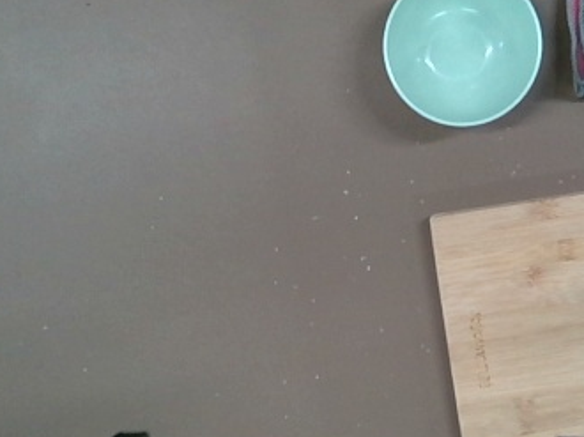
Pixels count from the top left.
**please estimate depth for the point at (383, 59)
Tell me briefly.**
The point at (383, 59) sits about 56.1 centimetres away.

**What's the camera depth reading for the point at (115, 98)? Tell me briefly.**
Close to 60.0 centimetres.

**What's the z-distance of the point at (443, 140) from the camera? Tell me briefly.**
Estimated at 56.4 centimetres.

